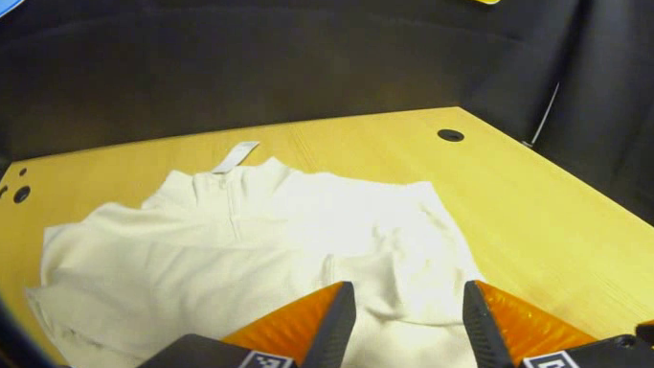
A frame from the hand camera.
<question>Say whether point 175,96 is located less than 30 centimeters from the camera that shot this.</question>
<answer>no</answer>
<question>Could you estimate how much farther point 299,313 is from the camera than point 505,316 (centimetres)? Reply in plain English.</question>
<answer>Roughly 2.4 centimeters farther from the camera.</answer>
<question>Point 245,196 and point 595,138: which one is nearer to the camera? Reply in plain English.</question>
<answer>Point 245,196 is closer.</answer>
